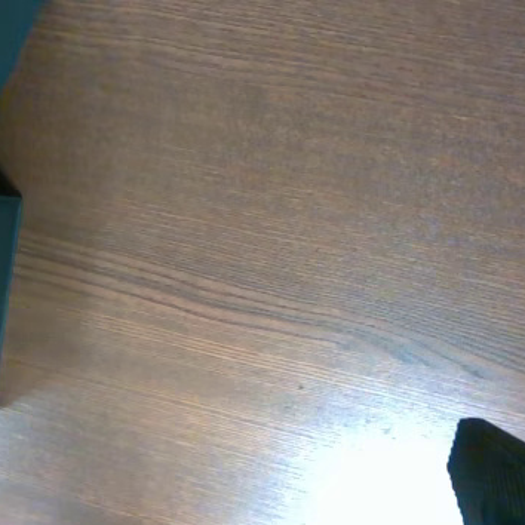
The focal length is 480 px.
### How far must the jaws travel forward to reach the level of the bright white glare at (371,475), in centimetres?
19.1

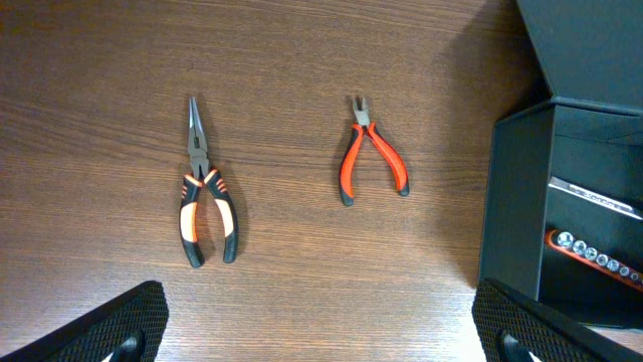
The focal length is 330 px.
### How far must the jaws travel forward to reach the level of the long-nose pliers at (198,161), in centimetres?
22.0

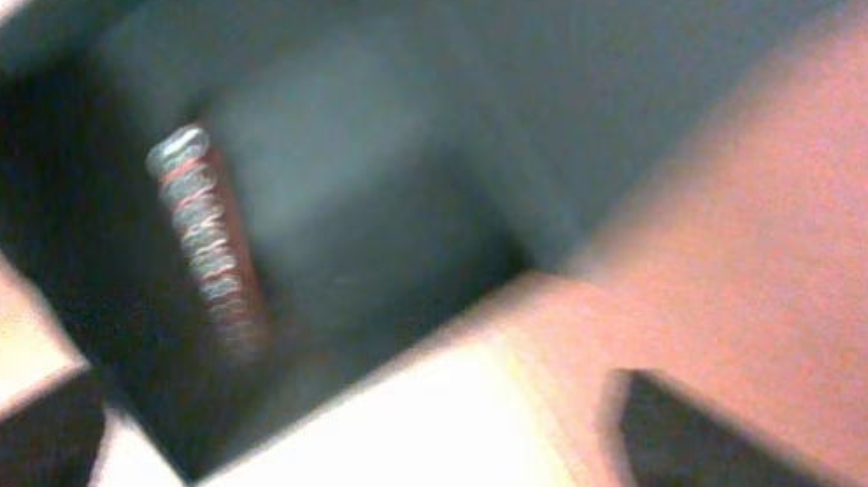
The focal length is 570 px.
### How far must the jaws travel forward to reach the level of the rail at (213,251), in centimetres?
16.1

